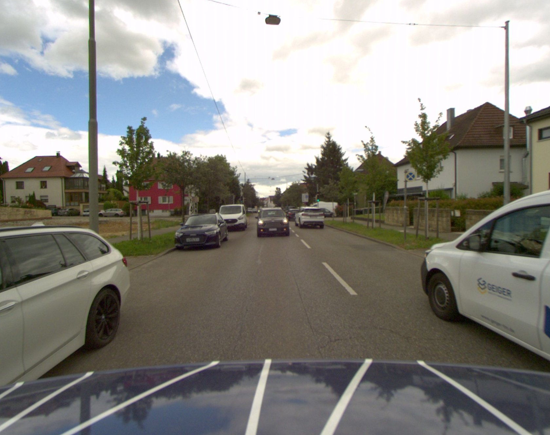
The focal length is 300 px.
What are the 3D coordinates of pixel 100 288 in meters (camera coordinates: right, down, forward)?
(-2.12, 0.85, 3.57)

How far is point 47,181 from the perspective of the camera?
5661cm

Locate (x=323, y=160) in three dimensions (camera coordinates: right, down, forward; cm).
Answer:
(915, -1072, 5635)

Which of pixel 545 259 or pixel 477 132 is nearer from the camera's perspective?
pixel 545 259

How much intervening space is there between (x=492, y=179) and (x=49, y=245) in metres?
32.6

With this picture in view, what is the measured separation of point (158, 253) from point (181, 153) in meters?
9.08

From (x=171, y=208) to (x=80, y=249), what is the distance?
2231 inches

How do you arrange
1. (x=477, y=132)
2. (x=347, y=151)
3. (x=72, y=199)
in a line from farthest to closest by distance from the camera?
(x=72, y=199)
(x=347, y=151)
(x=477, y=132)

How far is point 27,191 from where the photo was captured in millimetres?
56700

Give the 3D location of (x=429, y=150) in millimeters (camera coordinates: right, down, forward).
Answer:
(6039, -2652, 11754)

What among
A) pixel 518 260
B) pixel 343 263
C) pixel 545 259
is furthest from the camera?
pixel 343 263

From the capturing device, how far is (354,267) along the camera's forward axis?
8356 millimetres

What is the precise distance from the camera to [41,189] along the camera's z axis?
5673 cm

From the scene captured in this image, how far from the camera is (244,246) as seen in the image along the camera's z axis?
13.1 m

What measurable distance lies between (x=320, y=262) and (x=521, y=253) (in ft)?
20.8

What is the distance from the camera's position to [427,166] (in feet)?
39.2

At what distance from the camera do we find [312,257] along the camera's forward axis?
32.3 feet

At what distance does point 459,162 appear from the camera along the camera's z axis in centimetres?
2705

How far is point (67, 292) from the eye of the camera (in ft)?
9.85

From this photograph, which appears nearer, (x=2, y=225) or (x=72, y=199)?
(x=2, y=225)

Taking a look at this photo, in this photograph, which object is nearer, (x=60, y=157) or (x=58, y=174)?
(x=58, y=174)

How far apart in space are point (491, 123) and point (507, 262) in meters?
32.4

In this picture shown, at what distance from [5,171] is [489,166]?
80062mm
